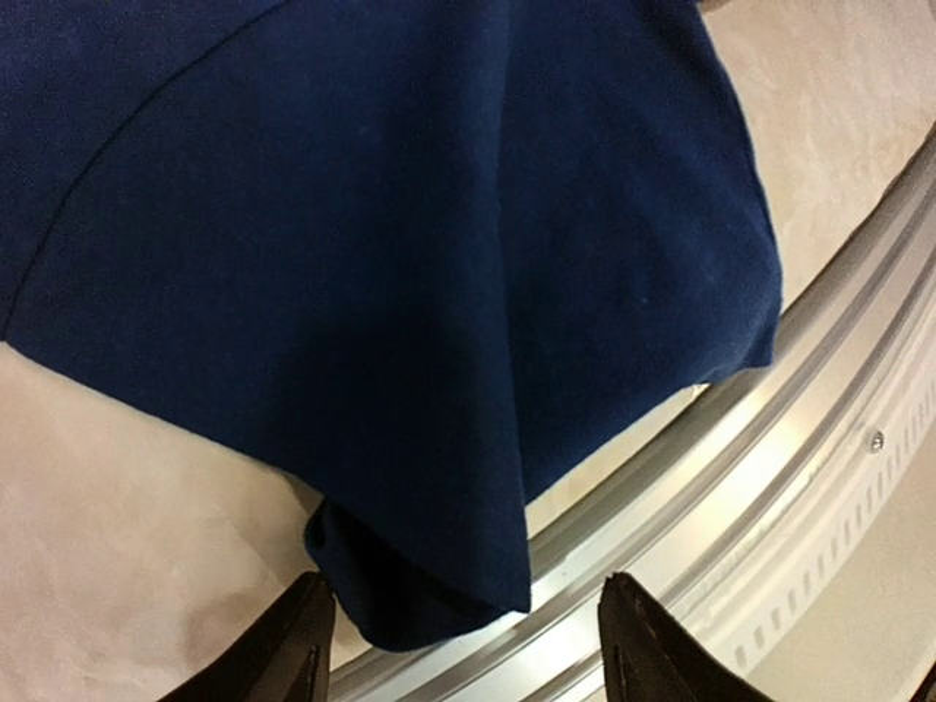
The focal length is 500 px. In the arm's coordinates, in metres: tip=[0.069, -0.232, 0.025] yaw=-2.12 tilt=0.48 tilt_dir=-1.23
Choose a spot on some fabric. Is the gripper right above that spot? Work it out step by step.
Fabric: pixel (401, 249)
Where the gripper would land: (453, 582)
Gap right in the picture ≈ -0.010 m
Gap up in the picture ≈ 0.071 m
Picture right, in the arm's axes = (cos(yaw), sin(yaw)) = (cos(-2.12), sin(-2.12)) = (-0.522, -0.853)
Picture up, in the arm's axes = (-sin(yaw), cos(yaw)) = (0.853, -0.522)
Move = gap right · picture right + gap up · picture up = -0.010 · (-0.522, -0.853) + 0.071 · (0.853, -0.522) = (0.066, -0.029) m
New position = tip + move = (0.069, -0.232) + (0.066, -0.029) = (0.135, -0.261) m
Length of the move = √(0.066² + (-0.029)²) = 0.072 m
Lined up (within 0.02 m)? 0.072 ≥ 0.02, so no
